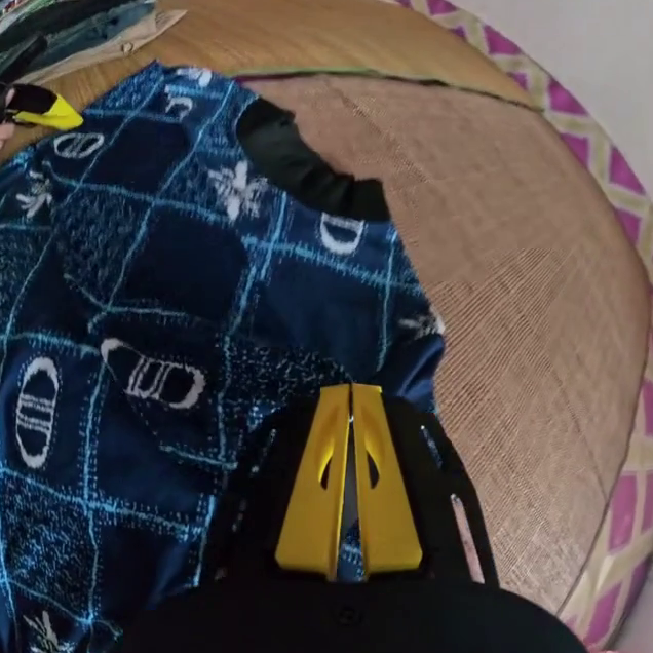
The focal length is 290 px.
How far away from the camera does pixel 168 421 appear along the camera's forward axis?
19.8cm

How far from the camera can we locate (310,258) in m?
0.280

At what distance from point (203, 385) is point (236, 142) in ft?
0.916

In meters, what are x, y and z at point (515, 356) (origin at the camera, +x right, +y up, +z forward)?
(0.252, -0.031, 0.335)

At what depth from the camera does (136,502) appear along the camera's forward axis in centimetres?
16.7

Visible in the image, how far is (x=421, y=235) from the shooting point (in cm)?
35.1

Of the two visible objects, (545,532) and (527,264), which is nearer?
(545,532)

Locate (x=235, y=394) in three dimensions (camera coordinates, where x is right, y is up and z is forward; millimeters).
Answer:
(-72, -51, 218)

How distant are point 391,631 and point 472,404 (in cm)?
29.9

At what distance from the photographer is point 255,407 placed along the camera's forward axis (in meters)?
0.217

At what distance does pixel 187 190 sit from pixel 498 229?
0.443 meters

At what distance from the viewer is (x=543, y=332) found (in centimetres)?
37.3

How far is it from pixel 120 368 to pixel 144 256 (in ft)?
0.333

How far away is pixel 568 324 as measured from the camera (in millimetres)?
407

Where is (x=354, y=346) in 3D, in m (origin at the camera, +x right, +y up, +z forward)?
(0.025, -0.017, 0.258)

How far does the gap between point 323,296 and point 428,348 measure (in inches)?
4.29

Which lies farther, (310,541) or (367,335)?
(367,335)

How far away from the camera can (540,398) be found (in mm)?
325

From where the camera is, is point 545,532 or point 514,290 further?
point 514,290

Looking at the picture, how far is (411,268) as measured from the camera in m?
0.308

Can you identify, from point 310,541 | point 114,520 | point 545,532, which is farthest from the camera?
point 545,532

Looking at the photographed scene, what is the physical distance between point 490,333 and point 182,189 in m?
0.386

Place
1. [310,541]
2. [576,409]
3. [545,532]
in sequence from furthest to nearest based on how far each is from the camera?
[576,409], [545,532], [310,541]
